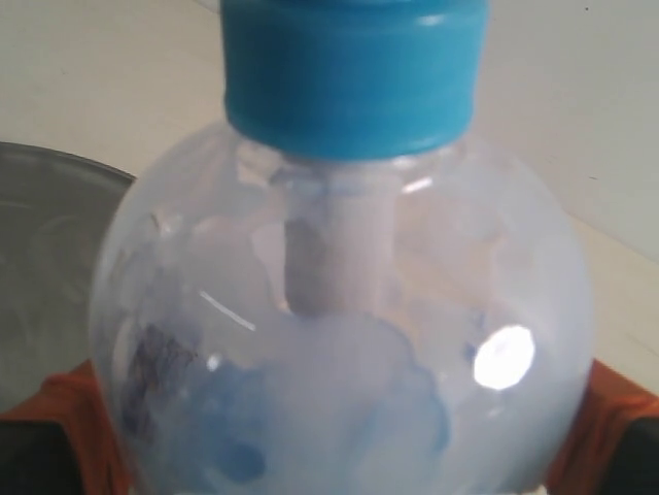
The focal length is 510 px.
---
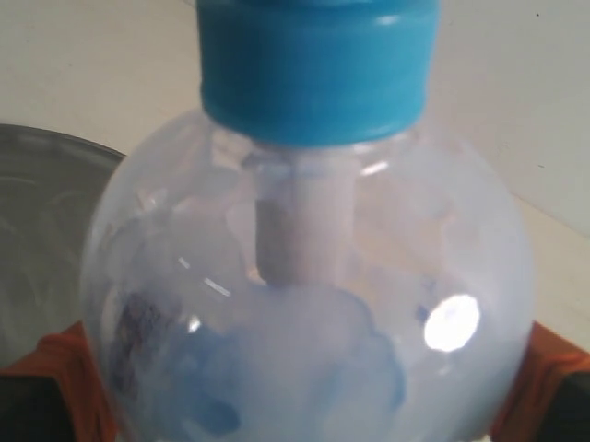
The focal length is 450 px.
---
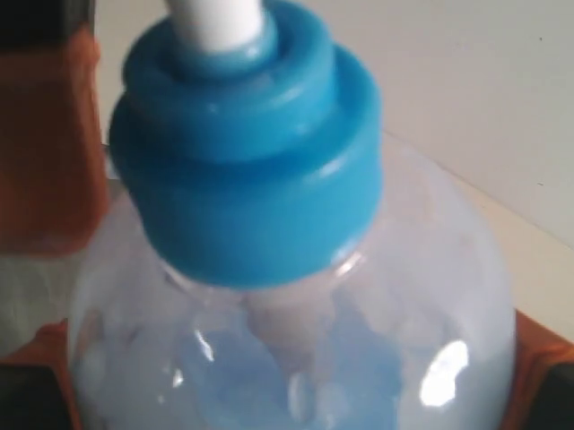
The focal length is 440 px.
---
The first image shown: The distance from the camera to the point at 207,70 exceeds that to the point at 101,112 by 10.0 centimeters.
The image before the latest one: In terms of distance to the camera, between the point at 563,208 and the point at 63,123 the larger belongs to the point at 563,208.
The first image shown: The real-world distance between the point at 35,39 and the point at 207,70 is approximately 14.2 centimeters.
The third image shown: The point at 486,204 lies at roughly 49.6 centimeters from the camera.
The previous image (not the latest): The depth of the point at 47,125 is 34.3 centimeters.
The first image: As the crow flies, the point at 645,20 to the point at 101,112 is 43.5 centimeters.
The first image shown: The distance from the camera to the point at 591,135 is 47.4 centimeters.
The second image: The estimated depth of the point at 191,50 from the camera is 51.0 centimeters.
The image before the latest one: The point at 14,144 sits 30.3 centimeters from the camera.
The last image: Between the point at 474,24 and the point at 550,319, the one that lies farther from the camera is the point at 474,24.
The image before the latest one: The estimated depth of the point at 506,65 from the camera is 45.7 centimeters.
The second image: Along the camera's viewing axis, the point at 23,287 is 24.4 centimeters out.
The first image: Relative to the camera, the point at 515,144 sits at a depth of 50.9 centimeters.
